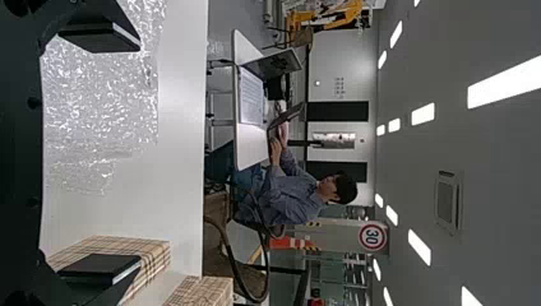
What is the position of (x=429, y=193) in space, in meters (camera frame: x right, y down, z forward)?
(2.401, 0.641, 4.267)

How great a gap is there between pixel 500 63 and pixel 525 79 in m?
0.470

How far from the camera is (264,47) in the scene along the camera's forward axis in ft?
13.670

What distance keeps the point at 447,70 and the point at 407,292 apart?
3912 millimetres

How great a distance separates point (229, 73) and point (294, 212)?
1.554m

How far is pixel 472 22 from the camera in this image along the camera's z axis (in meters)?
3.251

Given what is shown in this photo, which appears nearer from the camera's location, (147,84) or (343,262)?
(147,84)

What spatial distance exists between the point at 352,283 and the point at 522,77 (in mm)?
7342

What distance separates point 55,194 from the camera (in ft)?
0.953

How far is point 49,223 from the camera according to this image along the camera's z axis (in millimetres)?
284

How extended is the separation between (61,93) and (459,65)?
13.923 feet

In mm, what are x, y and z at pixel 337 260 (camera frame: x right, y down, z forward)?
(1832, 3164, 8014)

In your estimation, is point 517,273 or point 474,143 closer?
point 517,273

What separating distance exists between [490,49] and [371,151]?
492.3 cm

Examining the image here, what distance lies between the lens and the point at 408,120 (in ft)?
17.608

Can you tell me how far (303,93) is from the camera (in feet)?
25.444

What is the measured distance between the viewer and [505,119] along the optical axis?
256.3cm

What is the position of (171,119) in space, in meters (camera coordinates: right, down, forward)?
(-0.186, -0.059, 0.503)

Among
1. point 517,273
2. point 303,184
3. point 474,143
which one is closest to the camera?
point 303,184

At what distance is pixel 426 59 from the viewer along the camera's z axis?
14.995ft

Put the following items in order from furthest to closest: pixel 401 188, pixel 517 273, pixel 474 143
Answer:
pixel 401 188
pixel 474 143
pixel 517 273

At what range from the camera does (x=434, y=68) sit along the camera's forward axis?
4249 mm

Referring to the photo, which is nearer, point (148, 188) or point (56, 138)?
point (56, 138)
